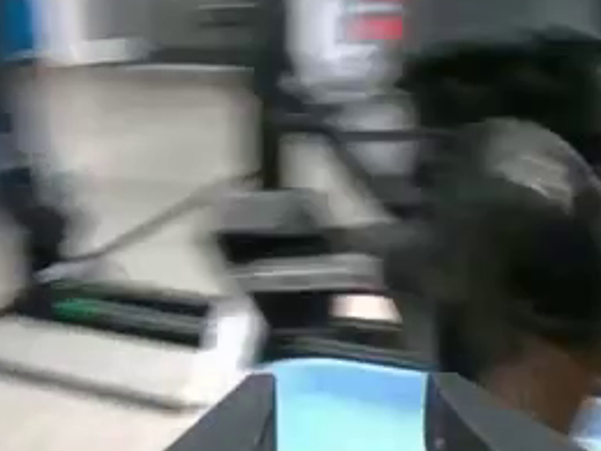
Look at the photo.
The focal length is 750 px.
the spot at pixel <581, 98> camera range (inches)	7.5
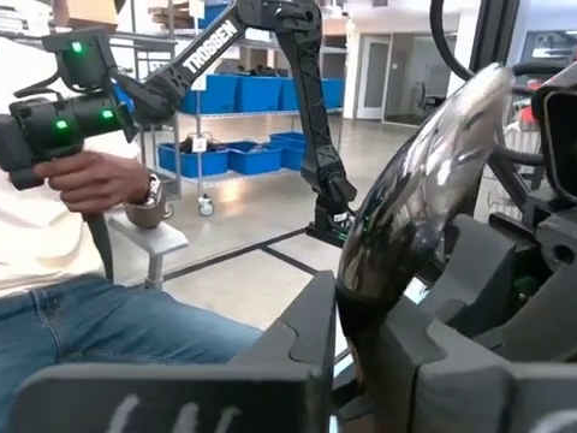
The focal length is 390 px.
the spot at pixel <298, 199> camera range (inches)	134.7
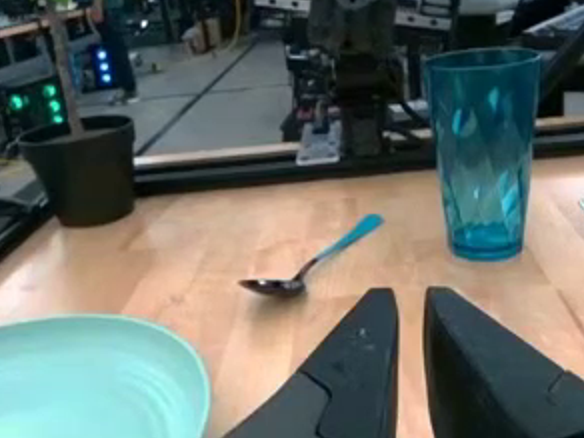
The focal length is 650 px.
the spot at pixel <13, 345> camera range (inches)	17.6
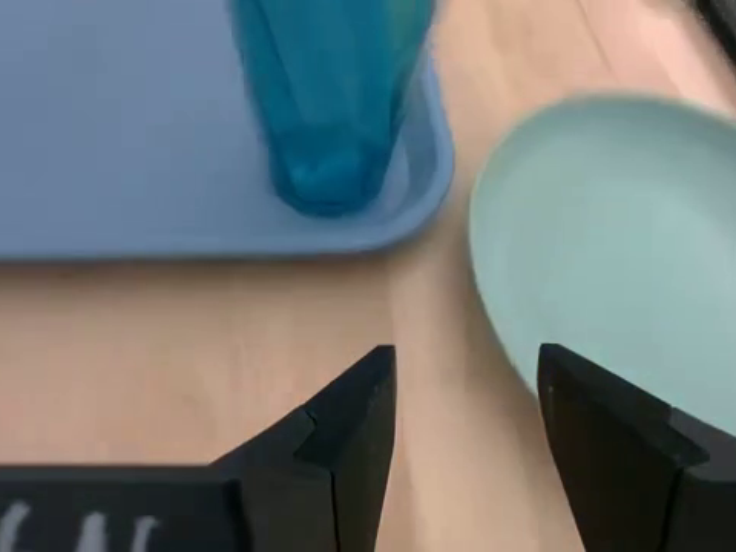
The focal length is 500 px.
the spot at pixel <407, 121> camera range (inches)	11.2
